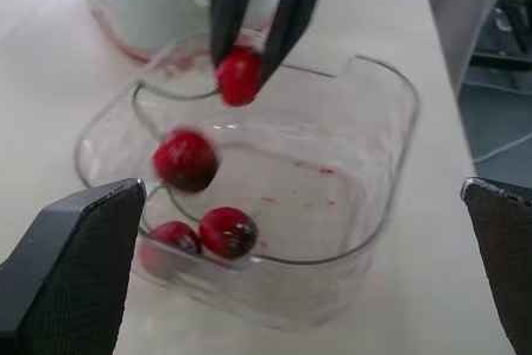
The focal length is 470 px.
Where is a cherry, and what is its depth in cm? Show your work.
Location: (185, 159)
Edge pixels: (162, 143), (212, 178)
Apparent size = sqrt((212 - 162)**2 + (178 - 143)**2) = 61 px
True size ~ 3.2 cm
Depth = focal length * true size / apparent size = 470 * 3.2 / 61 = 24.7 cm
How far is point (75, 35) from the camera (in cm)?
42.1
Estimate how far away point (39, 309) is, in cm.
5.9
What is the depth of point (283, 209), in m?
0.28
